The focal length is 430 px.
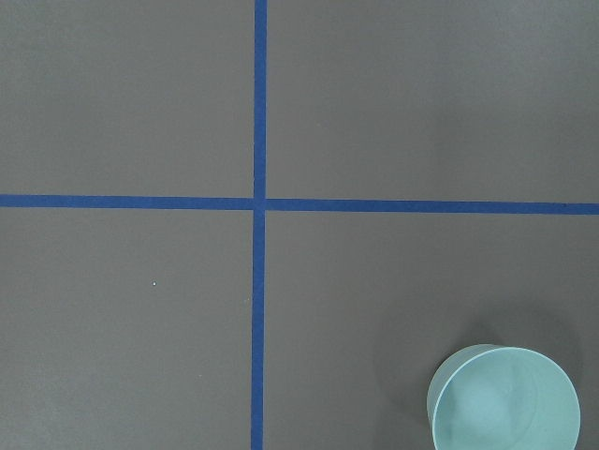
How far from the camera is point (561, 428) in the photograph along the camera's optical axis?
0.356m

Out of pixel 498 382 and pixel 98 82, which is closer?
pixel 98 82

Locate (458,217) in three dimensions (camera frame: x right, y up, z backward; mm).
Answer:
(137, 8, -375)

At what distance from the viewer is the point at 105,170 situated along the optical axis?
357 millimetres

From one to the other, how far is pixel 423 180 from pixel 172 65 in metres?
0.231

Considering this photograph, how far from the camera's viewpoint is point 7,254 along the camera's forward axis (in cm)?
35.5

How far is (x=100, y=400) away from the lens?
36.3 centimetres

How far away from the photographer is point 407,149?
1.216 feet

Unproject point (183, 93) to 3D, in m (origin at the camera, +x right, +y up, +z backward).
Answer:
(-0.095, 0.110, -0.358)

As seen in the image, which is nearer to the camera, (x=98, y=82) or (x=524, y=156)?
(x=98, y=82)

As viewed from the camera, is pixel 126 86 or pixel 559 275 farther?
pixel 559 275

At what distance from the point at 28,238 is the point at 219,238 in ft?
0.509

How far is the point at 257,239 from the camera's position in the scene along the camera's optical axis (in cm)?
36.6

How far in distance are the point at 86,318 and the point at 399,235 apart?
0.271m

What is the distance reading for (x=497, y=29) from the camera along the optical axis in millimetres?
372

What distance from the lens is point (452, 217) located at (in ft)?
1.230

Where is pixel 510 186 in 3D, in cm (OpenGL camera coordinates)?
(18.3, 3.5, -37.7)

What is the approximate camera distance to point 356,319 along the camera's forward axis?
14.68 inches

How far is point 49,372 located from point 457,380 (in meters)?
0.346

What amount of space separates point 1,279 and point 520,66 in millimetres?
473

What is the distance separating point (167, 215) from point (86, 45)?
5.98 inches
